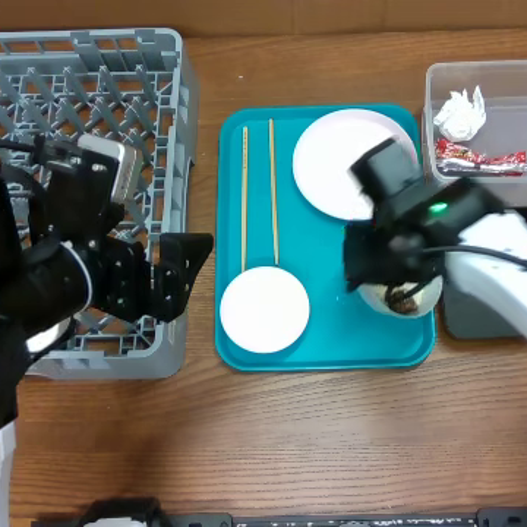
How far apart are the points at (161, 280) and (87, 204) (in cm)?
11.8
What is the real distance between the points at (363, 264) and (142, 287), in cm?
27.8
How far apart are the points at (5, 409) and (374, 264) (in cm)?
42.5
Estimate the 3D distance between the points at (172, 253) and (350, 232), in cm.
27.4
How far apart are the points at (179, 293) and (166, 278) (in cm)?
1.7
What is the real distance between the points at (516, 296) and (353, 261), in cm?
23.7
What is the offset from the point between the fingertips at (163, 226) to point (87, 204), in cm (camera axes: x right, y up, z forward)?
-6.0, 1.7, -2.2
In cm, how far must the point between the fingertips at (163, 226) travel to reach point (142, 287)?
8.7
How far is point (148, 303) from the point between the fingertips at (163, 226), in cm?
9.7
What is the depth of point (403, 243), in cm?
58.4
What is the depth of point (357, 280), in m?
0.720
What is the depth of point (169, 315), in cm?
50.9
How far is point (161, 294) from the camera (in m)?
0.504
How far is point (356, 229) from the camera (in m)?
0.725
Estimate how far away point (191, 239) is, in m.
0.517
